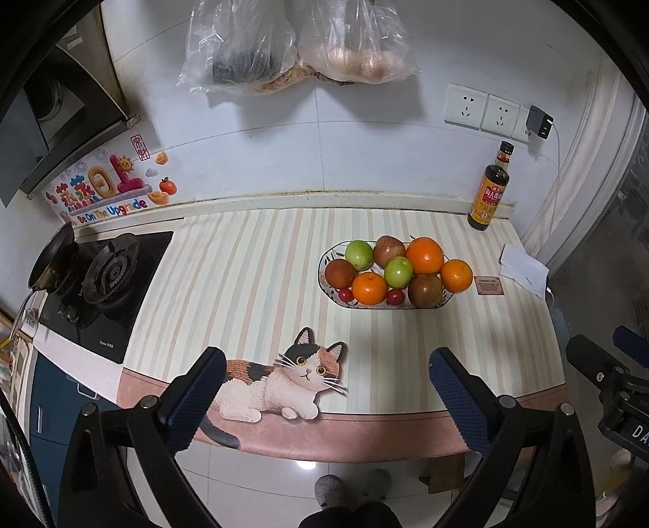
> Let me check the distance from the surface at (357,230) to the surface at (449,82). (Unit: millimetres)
Roughly 392 mm.
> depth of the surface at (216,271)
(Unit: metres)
Maybe 0.522 m.
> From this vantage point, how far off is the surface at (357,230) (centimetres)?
I'd say 56.5 cm.
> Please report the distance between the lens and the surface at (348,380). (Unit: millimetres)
Maybe 380 mm.
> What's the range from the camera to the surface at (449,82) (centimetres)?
Approximately 32.1 cm.
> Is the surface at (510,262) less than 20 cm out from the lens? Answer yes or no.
No.
